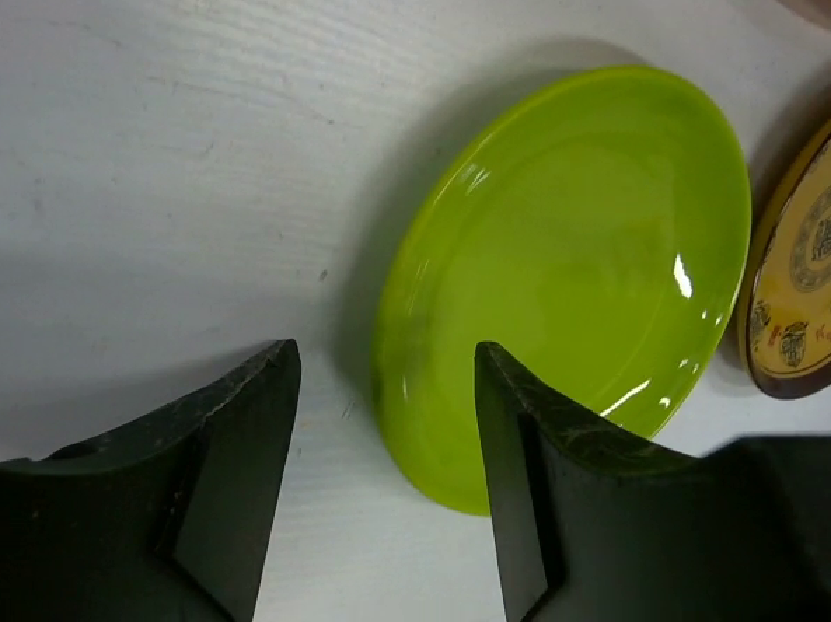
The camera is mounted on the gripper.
Distance from the fingertips to the amber plate at 813,286: 23.4 cm.
Relative to my fingers, the lime green plate at 568,272 is on my right.
Along where the gripper points, the separation between its tips and the lime green plate at 568,272 is 3.9 cm.
